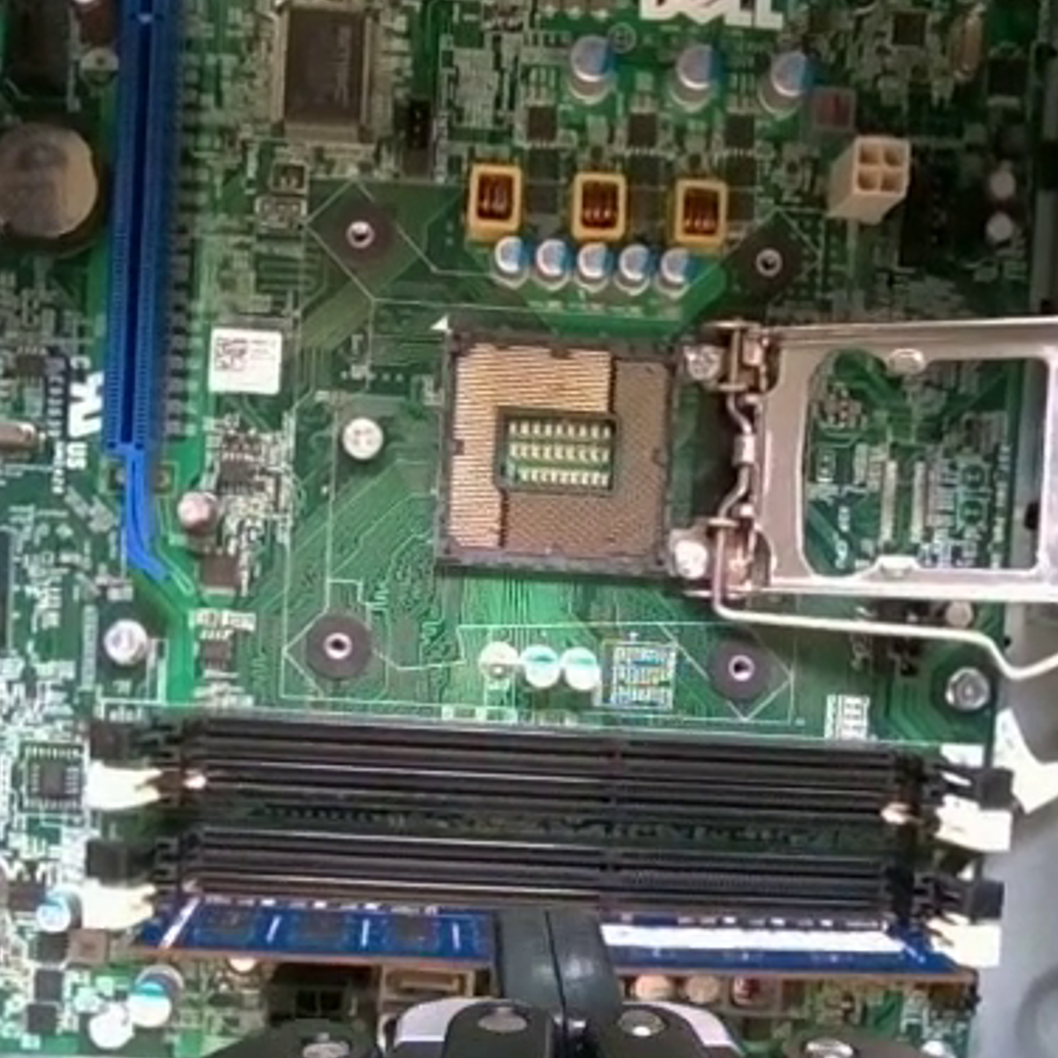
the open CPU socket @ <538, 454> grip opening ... 3.9 centimetres
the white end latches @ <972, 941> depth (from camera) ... 19.3 centimetres
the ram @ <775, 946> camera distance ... 18.4 centimetres
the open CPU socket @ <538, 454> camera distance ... 20.3 centimetres
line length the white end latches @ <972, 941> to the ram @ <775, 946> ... 3.8 centimetres
